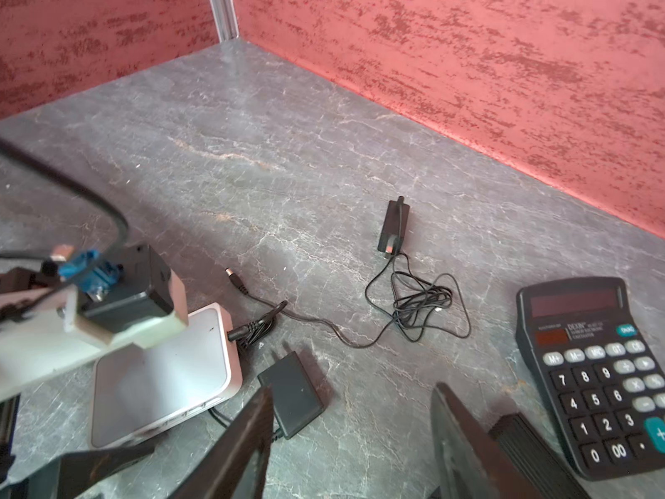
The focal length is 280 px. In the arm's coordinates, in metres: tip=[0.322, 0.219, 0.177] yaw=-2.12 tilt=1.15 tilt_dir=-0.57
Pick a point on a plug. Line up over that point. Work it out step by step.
Plug: at (240, 335)
Going straight down, the gripper lands at: (334, 450)
Offset right in the picture ≈ -0.085 m
Offset up in the picture ≈ 0.076 m
Picture right, in the arm's axes = (cos(yaw), sin(yaw)) = (cos(-2.12), sin(-2.12)) = (-0.522, -0.853)
Picture up, in the arm's axes = (-sin(yaw), cos(yaw)) = (0.853, -0.522)
Move = offset right * picture right + offset up * picture up = -0.085 * (-0.522, -0.853) + 0.076 * (0.853, -0.522) = (0.109, 0.033) m
Target = tip + move = (0.322, 0.219) + (0.109, 0.033) = (0.431, 0.252) m
Distance to move = sqrt(0.109^2 + 0.033^2) = 0.114 m
Lined up before moving (within 0.02 m)? 0.114 >= 0.02, so no
